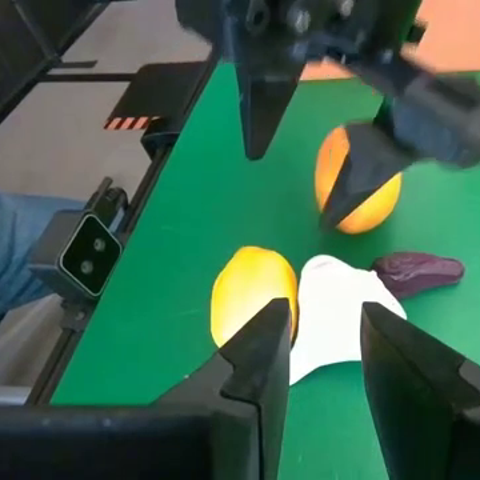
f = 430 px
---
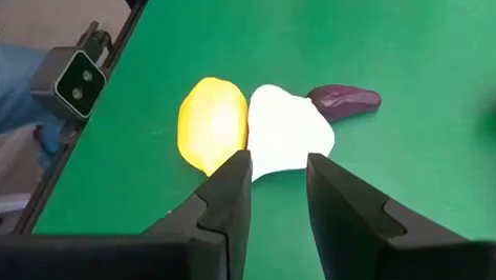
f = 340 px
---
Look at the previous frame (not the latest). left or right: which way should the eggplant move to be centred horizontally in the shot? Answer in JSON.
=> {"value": "left"}
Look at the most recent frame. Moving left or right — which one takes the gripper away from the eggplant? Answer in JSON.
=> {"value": "left"}
